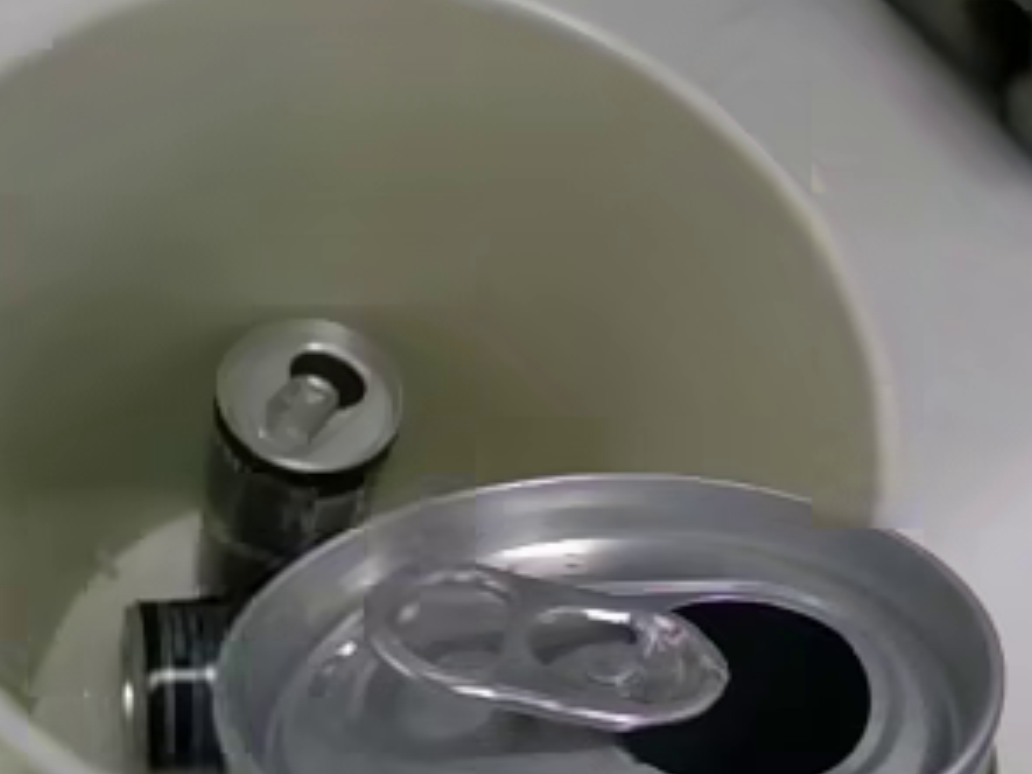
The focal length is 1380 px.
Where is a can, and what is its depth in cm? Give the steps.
Location: (302, 436)
Edge pixels: (207, 452), (374, 470)
Span in pixels = √((374 - 207)² + (470 - 452)²) = 168 px
Real span ≈ 4.4 cm
Distance from the camera = focal length × real span / span in pixels = 1380 × 4.4 / 168 = 36.1 cm
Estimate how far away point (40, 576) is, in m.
0.39
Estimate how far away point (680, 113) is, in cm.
32.5
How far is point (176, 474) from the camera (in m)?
0.41
